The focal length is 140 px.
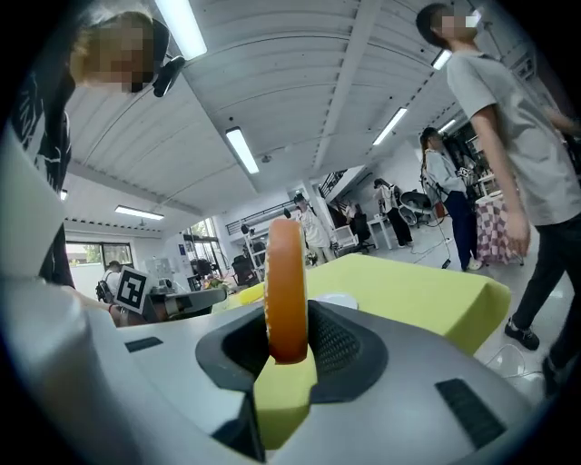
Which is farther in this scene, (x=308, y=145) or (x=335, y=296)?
(x=308, y=145)

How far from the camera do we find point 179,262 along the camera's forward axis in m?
4.243

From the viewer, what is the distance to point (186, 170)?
211.4cm

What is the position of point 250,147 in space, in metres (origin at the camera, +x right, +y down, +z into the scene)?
(-0.856, -1.695, 2.371)

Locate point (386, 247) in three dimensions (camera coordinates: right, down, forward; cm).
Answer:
(233.9, 34.5, 308.3)

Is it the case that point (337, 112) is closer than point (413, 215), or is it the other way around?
point (337, 112)

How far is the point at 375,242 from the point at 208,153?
4.312 metres

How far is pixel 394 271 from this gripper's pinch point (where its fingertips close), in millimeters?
358

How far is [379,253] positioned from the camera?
2.882 metres

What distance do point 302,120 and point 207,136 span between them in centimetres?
166.1

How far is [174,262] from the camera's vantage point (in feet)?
12.926

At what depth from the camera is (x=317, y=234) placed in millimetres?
1954

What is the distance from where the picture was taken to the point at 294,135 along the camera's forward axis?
2.446 metres

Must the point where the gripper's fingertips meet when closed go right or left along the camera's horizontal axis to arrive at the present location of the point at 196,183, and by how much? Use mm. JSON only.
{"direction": "left", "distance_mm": 2156}

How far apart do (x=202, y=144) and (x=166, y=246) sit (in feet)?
13.609

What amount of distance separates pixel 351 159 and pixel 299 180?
76.31 inches

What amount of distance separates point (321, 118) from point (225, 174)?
235.0 cm

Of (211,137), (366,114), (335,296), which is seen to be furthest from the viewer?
(366,114)

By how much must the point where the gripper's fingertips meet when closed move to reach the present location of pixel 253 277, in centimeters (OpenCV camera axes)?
(-108.7, 114.3, 347.8)

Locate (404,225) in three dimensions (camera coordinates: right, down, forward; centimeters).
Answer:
(236.9, -17.5, 247.2)

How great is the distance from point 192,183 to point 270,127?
2.036m

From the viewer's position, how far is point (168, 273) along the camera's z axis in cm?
330.8

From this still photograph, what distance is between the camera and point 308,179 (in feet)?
13.318

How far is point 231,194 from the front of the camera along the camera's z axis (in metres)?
3.791

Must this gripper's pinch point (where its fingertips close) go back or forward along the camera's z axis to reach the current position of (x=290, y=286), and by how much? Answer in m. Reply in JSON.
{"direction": "back", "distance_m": 0.025}

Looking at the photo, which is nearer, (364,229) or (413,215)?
(413,215)

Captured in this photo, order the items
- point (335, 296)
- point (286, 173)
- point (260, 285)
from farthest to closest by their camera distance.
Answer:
point (286, 173), point (260, 285), point (335, 296)
